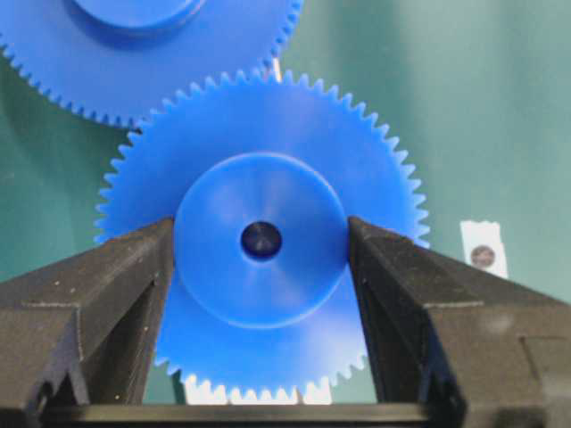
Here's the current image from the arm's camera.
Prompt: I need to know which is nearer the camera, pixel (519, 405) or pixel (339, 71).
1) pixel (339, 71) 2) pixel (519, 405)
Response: 2

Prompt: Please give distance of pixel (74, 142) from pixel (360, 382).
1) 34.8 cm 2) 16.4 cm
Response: 2

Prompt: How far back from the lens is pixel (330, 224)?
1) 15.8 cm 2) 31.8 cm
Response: 1

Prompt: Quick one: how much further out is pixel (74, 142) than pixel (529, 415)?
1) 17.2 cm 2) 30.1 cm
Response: 1

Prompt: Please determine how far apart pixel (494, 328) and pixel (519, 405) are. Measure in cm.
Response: 1.7 cm.

